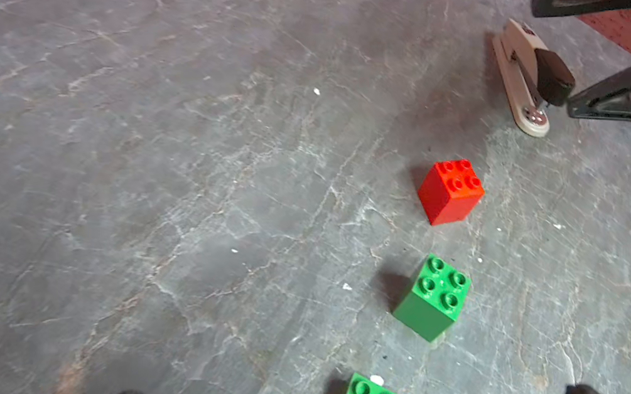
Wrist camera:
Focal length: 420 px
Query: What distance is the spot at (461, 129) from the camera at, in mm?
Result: Around 405 millimeters.
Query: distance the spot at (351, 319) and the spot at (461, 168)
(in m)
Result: Around 0.137 meters.
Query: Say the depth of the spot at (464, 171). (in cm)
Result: Around 32.1 centimeters.
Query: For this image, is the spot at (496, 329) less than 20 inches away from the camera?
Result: Yes.
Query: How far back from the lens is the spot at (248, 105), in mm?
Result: Around 370 millimeters.
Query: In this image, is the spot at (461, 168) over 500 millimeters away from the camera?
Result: No.
